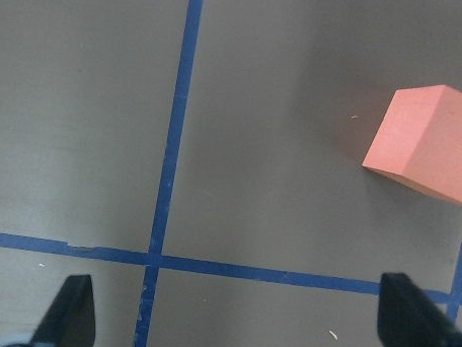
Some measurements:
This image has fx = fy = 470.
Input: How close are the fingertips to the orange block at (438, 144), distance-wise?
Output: 0.202 metres
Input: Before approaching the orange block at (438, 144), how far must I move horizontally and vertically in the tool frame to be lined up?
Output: right by 0.134 metres, up by 0.026 metres
